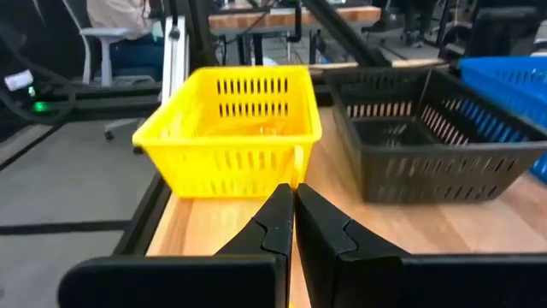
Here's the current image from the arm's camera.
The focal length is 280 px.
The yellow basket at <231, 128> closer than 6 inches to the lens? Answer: no
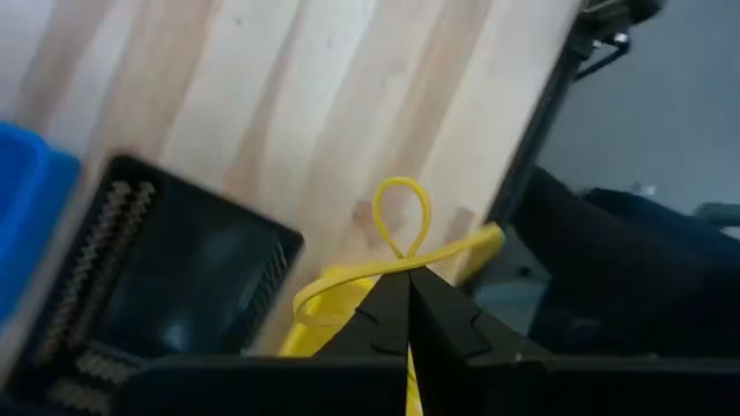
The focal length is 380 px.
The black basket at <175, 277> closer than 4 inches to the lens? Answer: no
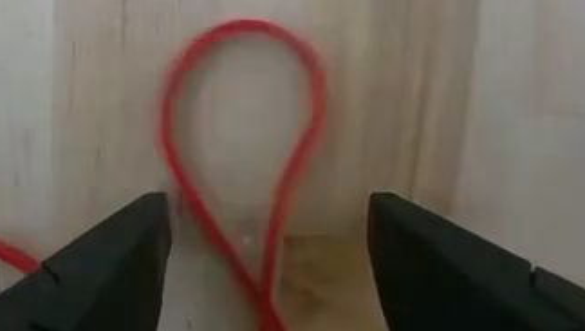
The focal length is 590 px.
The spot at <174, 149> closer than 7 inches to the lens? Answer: yes
